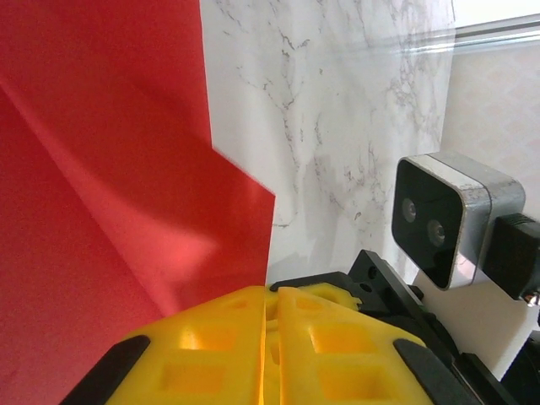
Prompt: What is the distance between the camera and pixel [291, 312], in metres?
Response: 0.073 m

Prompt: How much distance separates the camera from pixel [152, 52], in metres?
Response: 0.100 m

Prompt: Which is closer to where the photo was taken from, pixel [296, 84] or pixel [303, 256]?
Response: Pixel [296, 84]

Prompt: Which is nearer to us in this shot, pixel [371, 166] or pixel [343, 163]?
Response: Pixel [343, 163]

